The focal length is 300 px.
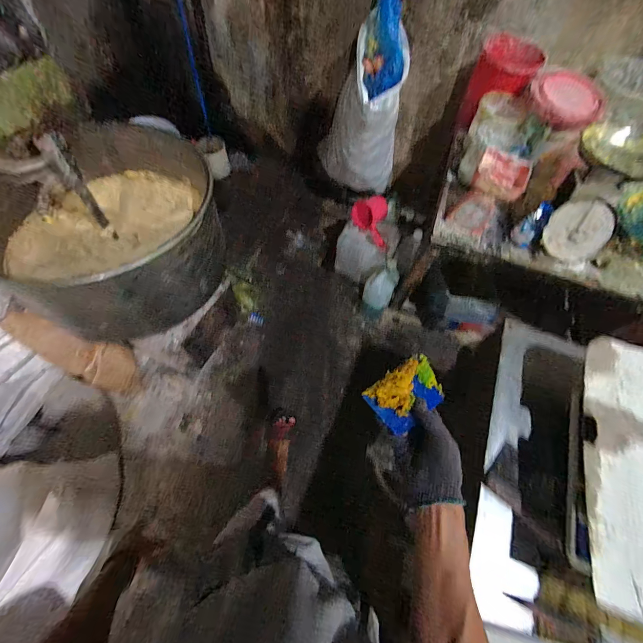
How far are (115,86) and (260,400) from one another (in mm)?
1895

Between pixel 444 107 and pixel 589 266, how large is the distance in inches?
41.82

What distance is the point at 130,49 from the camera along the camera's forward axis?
165.2 centimetres

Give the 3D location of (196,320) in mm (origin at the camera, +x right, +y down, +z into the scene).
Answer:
(-487, -5, 1184)

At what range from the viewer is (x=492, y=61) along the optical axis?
3.628 feet

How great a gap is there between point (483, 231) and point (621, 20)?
38.62 inches

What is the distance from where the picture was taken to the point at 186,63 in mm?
1814

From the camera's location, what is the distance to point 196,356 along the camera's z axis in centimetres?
132.3

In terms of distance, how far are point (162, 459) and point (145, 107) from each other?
2004mm

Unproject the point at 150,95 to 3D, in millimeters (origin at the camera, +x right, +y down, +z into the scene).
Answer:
(-1016, -1344, 1805)

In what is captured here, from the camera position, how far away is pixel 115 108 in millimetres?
1715

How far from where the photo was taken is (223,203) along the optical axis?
7.162 feet

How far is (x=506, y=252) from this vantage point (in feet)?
3.34

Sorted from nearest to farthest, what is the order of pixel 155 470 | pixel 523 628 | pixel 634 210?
pixel 523 628
pixel 634 210
pixel 155 470

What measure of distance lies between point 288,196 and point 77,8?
50.21 inches

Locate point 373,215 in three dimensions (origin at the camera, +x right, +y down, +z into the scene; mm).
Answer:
(264, -536, 1537)

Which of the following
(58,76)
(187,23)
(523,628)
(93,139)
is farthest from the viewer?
(187,23)

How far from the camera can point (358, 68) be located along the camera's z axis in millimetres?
1138

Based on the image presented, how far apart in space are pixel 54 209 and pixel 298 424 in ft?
4.12

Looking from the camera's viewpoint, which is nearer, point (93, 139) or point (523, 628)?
point (523, 628)

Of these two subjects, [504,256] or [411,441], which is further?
[504,256]

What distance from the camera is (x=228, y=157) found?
2.04 m

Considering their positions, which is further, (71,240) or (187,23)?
(187,23)
